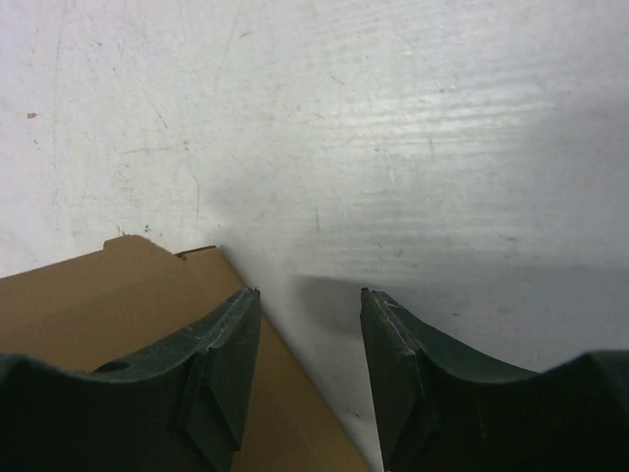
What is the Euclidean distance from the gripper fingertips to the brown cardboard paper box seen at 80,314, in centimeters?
8.0 centimeters away.
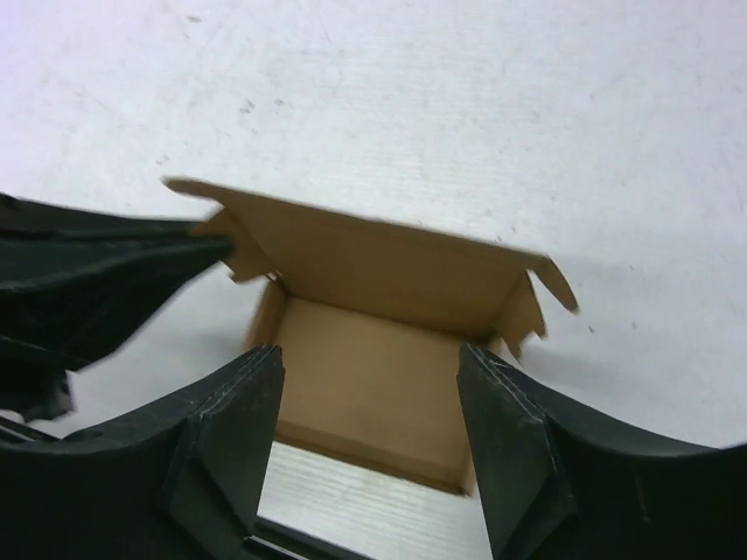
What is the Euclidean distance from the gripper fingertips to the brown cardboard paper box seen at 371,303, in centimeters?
10.8 centimeters away.
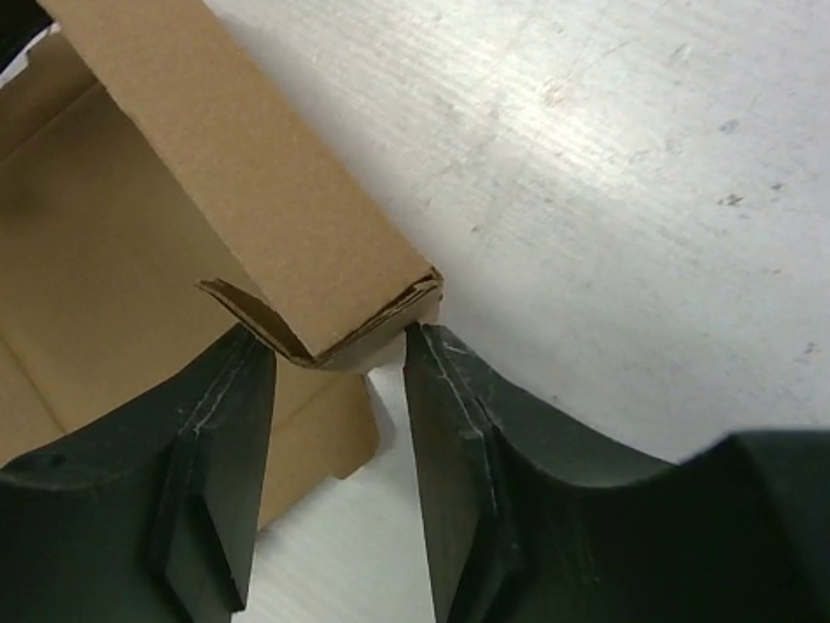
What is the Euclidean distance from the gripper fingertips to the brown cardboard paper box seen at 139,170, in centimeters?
9.2 centimeters away.
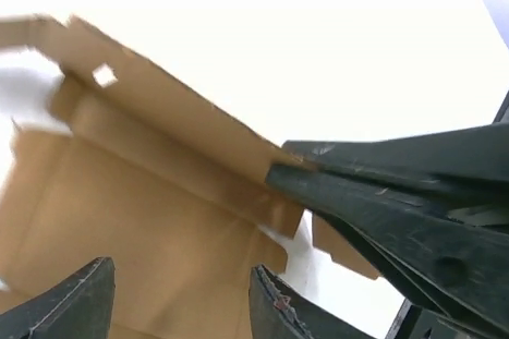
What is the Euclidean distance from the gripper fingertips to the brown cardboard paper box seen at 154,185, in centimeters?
9.1 centimeters away.
